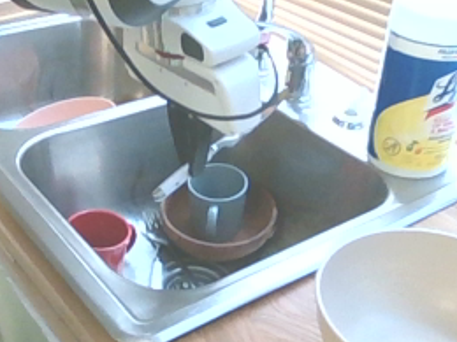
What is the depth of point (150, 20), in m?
0.587
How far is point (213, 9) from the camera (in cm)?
66.4
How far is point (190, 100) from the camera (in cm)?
72.6
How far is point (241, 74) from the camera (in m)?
0.659
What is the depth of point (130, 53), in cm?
78.9
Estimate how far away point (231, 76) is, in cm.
65.5
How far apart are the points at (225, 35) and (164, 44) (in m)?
0.065
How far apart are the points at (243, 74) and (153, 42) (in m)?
0.097
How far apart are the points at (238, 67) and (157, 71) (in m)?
0.126
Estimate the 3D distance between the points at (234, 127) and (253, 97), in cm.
3.4
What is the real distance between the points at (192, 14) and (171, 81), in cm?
9.9
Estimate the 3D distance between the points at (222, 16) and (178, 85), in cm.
9.5
